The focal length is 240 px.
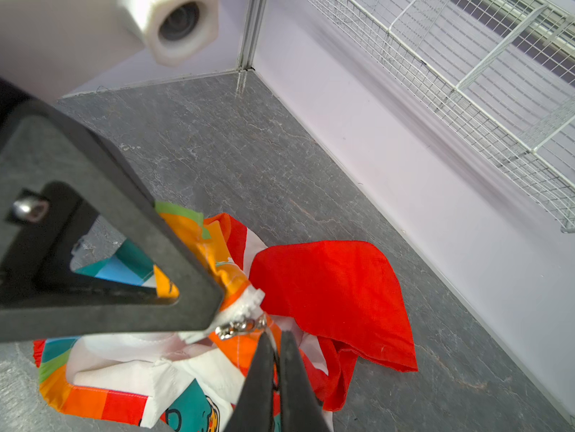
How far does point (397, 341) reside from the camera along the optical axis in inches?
17.00

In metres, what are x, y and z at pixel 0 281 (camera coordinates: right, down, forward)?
(-0.081, 0.017, 0.064)

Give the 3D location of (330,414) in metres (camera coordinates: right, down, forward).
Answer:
(0.059, 0.259, 0.352)

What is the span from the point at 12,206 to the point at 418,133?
0.599 meters

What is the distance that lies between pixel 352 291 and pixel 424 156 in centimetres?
31.1

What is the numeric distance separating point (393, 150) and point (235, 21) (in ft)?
1.754

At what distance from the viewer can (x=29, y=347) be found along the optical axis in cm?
27.5

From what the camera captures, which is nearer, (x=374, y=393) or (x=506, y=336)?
(x=374, y=393)

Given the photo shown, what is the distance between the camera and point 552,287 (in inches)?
18.55

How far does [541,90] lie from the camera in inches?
14.82

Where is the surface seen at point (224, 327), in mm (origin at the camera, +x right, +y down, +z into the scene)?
(-25, 41, 95)

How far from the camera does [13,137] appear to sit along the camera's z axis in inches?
2.27

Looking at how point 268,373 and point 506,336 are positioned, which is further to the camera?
point 506,336

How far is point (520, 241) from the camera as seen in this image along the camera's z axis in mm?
476

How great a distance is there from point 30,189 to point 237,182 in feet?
1.463

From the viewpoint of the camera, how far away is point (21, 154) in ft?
0.193

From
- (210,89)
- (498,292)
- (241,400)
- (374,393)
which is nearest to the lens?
(241,400)

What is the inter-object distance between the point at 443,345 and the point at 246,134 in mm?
584

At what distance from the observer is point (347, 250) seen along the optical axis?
0.475 meters

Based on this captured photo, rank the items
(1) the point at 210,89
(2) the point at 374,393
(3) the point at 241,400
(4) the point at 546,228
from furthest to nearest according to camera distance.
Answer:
(1) the point at 210,89, (4) the point at 546,228, (2) the point at 374,393, (3) the point at 241,400

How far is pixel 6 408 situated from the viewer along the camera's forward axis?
9.76 inches

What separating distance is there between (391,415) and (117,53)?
0.512m

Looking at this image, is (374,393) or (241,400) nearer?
(241,400)
